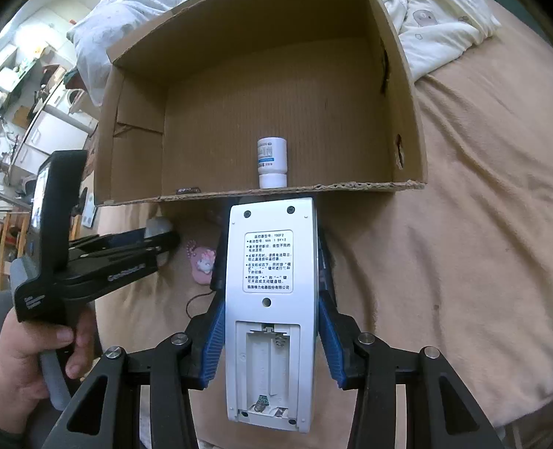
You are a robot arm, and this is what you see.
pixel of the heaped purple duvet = not in this picture
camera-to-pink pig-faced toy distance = 19.9 cm
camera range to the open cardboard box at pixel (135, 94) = 21.2 cm
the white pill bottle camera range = 19.1 cm
